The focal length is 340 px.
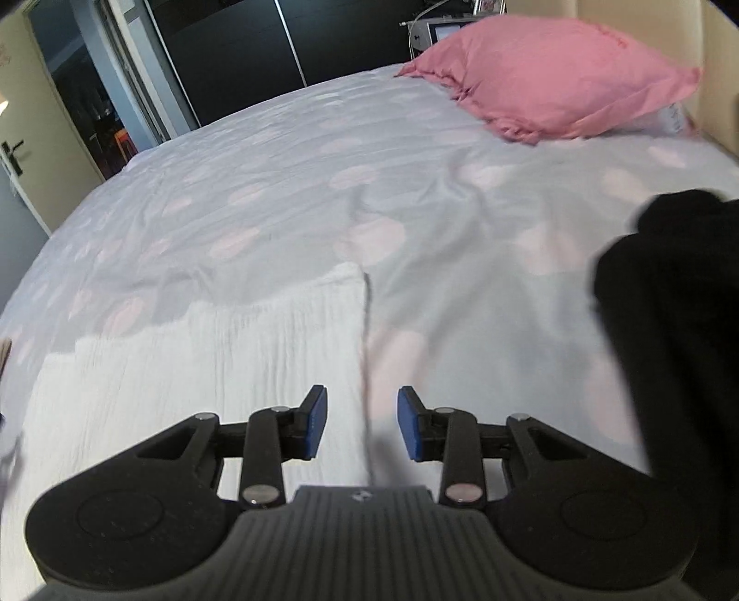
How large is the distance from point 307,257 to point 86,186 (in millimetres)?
2384

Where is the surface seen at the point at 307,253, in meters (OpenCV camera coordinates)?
(-0.057, -0.057, 0.337)

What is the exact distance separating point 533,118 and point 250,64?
6.039 ft

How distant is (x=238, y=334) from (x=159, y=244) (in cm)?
29.7

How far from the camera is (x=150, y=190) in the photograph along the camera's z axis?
26.81 inches

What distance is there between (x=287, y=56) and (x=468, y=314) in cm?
198.0

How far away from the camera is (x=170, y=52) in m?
1.37

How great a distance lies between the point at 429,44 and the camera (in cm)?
103.0

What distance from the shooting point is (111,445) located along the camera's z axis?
0.23 meters

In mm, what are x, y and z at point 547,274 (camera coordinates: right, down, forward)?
(144, -28, 248)

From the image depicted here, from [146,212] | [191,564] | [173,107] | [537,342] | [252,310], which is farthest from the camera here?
[173,107]

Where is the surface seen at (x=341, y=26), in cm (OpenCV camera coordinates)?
(-13.0, -153.7, 140.5)

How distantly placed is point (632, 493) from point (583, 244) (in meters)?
0.27

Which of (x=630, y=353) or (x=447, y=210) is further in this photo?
(x=447, y=210)

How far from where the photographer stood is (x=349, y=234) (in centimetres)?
34.2

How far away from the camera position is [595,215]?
0.28m

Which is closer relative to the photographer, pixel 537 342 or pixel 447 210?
pixel 537 342

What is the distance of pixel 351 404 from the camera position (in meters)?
0.22

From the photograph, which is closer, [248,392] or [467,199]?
[248,392]

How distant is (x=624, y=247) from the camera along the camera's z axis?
0.544 feet

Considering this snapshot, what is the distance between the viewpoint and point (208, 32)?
133.2 cm

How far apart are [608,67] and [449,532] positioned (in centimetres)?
59.3

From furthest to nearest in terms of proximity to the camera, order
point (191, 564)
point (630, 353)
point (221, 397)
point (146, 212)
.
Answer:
1. point (146, 212)
2. point (221, 397)
3. point (630, 353)
4. point (191, 564)
